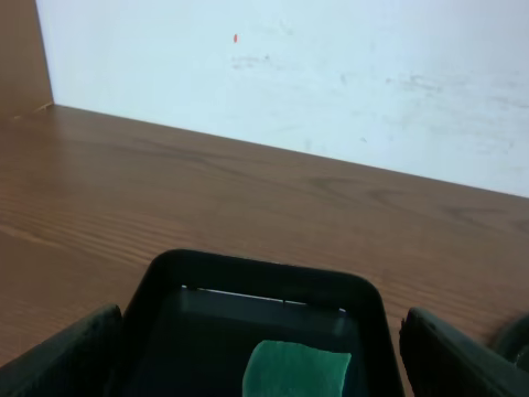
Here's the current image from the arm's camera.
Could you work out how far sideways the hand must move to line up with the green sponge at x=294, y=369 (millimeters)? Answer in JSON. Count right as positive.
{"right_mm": 21}
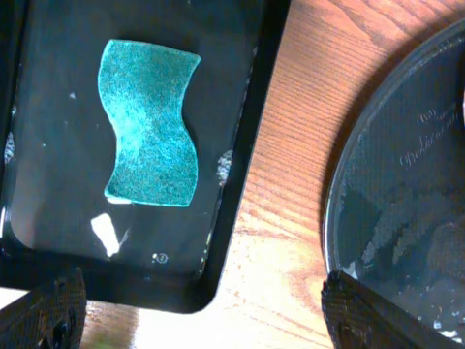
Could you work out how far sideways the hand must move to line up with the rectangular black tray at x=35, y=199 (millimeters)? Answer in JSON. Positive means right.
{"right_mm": -136}
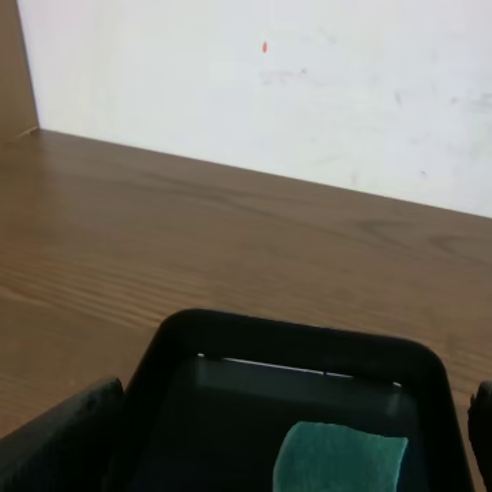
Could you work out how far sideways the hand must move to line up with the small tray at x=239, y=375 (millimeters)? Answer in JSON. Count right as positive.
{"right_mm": -42}
